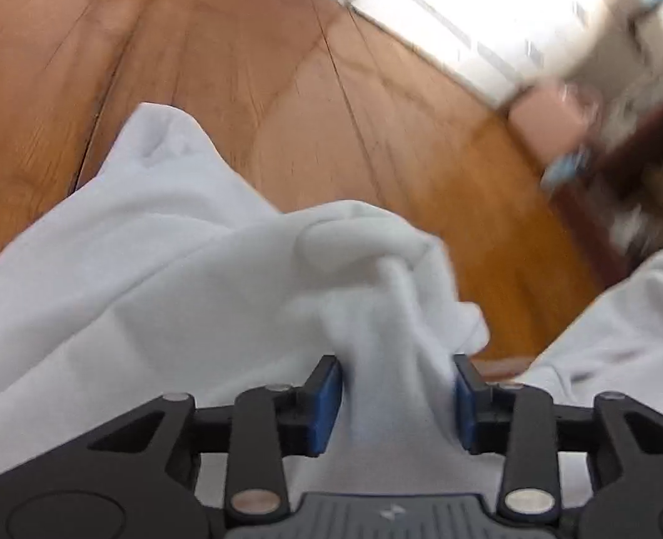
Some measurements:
Question: what depth is the surface at column 471, row 181 at
A. 76.8 inches B. 32.3 inches C. 49.8 inches
Answer: B. 32.3 inches

Question: Please tell me the depth of the surface at column 580, row 229 as seen from the camera.
A. 40.1 inches B. 19.7 inches
Answer: A. 40.1 inches

Question: Could you check if the surface at column 46, row 504 is closer to the camera than 3.5 inches?
A. Yes B. No
Answer: A. Yes

